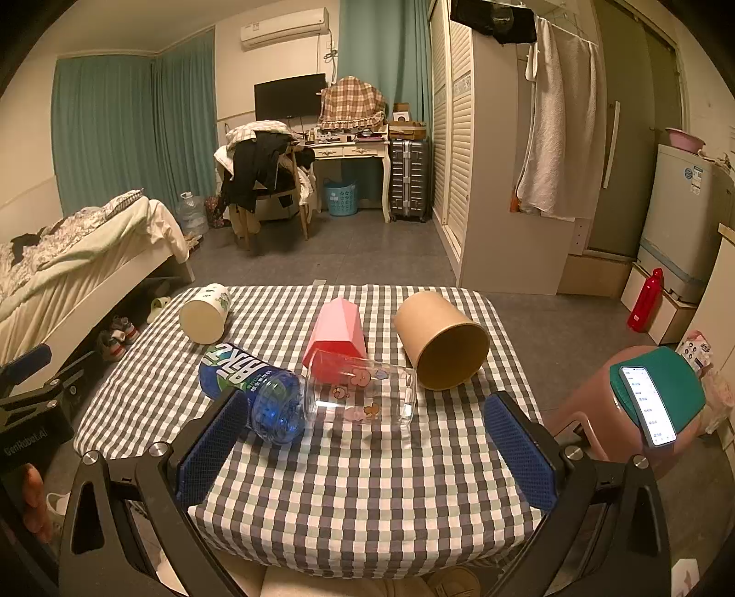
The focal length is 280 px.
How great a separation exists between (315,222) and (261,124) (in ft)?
3.551

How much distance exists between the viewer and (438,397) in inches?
11.17

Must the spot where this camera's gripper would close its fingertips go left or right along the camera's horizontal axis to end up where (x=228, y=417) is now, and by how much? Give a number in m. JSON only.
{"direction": "left", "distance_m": 0.052}

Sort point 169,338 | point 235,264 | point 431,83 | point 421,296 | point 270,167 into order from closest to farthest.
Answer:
point 421,296, point 169,338, point 270,167, point 235,264, point 431,83

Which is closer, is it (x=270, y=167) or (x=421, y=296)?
(x=421, y=296)

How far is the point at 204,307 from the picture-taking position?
0.332m

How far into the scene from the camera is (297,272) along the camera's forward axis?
164.6 cm

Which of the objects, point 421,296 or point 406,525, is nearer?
point 406,525

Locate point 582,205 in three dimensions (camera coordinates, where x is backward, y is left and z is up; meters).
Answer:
(-1.033, -1.060, 0.508)

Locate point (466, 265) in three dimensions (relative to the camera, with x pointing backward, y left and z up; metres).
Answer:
(-1.316, -0.482, 0.208)

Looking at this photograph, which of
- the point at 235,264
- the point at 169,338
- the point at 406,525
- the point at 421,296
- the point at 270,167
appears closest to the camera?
the point at 406,525

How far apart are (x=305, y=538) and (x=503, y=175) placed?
4.358ft

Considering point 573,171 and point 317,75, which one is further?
point 317,75

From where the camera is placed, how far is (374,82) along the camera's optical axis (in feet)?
6.509

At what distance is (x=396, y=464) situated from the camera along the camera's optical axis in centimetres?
22.1

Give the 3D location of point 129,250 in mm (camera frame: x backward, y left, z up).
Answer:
(-1018, 1194, 291)

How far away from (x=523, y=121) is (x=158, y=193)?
12.285ft

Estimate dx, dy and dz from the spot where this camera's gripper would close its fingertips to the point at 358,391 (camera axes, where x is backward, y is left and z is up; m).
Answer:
(-0.100, 0.009, -0.033)

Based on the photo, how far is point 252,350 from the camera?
347 millimetres

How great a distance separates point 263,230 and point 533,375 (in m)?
2.268

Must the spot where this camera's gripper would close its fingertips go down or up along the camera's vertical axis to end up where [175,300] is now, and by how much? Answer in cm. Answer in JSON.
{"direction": "up", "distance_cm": 5.1}

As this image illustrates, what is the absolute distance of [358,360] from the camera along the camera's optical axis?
251mm

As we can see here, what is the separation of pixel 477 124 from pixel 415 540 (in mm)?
1288

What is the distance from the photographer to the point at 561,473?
2.15 inches

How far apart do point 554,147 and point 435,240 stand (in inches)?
47.04

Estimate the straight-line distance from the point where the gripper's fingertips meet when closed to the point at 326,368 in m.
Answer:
0.114

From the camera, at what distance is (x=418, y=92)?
2002mm
